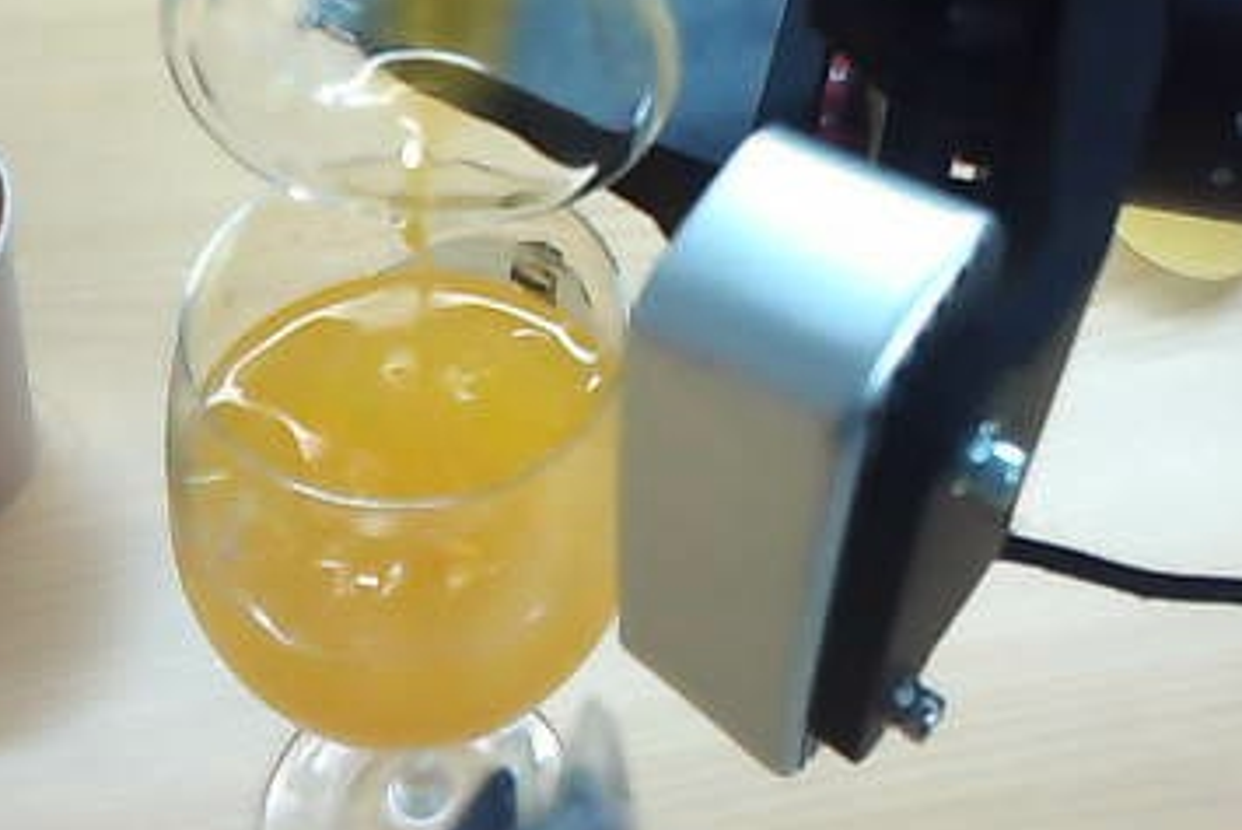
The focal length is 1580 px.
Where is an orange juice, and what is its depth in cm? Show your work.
Location: (390, 502)
Opposite edges: (393, 274), (393, 744)
Apparent size = 744 − 274 = 470 px
Real size ≈ 7.3 cm
Distance = focal length × real size / apparent size = 1580 × 7.3 / 470 = 24.5 cm
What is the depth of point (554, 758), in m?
0.390
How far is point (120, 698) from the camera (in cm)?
38.8
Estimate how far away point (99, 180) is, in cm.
49.3
